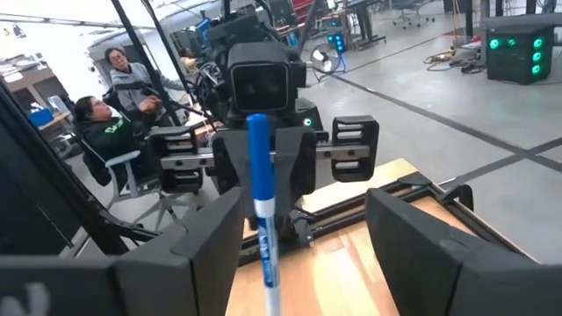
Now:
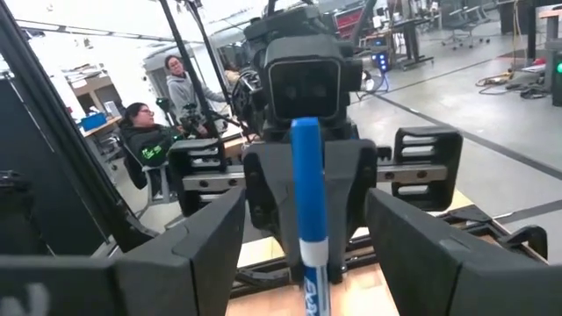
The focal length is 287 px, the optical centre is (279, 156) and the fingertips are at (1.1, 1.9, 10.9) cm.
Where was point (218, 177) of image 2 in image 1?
[190, 158]
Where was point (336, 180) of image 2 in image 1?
[284, 158]
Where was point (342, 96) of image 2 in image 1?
[290, 92]
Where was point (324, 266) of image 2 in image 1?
[271, 217]
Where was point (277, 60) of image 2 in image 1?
[238, 63]
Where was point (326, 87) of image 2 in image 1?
[277, 84]
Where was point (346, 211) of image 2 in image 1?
[290, 182]
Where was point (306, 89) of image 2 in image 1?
[261, 86]
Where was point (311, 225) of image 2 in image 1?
[263, 191]
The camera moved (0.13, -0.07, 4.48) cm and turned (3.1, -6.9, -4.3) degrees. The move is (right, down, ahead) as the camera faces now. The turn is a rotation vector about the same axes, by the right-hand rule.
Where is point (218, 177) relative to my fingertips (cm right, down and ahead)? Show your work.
In image 1: (190, 158)
Lens distortion: small
With the camera's turn undone = (190, 158) rotated by (-3.1, 6.9, 4.3) degrees = (226, 168)
Disparity in y = 168 − 177 = -9 px, too small to triangulate
Estimated depth ≈ 21.0 cm
Right of the camera = (x − centre x) × depth ÷ focal length = (218 − 279) × 21.0 ÷ 287 = -4.5 cm
Down from the camera = (y − centre y) × depth ÷ focal length = (177 − 156) × 21.0 ÷ 287 = 1.5 cm
From the fingertips = (right, down, depth) − fingertips = (-4.5, 1.5, 21.0) − (1.1, 1.9, 10.9) = (-5.6, -0.4, 10.1) cm
Is that point where the fingertips would close? no
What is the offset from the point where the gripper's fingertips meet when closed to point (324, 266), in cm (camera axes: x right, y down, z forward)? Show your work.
In image 1: (271, 217)
Lens distortion: small
With the camera's turn undone = (271, 217) rotated by (-3.1, 6.9, 4.3) degrees = (301, 234)
Disparity in y = 234 − 266 = -32 px
Pixels from centre = 234 − 156 = 78 px
Depth = (focal length × move down − pixels from centre × move ahead) ÷ disparity = (287 × (-0.07) − 78 × 4.48) ÷ (-32) = (-20.09 − 349.44) ÷ (-32) = -369.53 ÷ (-32) = 11.5 cm
Right of the camera = (x − centre x) × depth ÷ focal length = (324 − 279) × 11.5 ÷ 287 = 1.8 cm
Down from the camera = (y − centre y) × depth ÷ focal length = (266 − 156) × 11.5 ÷ 287 = 4.4 cm
From the fingertips = (right, down, depth) − fingertips = (1.8, 4.4, 11.5) − (1.1, 1.9, 10.9) = (0.7, 2.5, 0.6) cm
Is that point where the fingertips would close? no
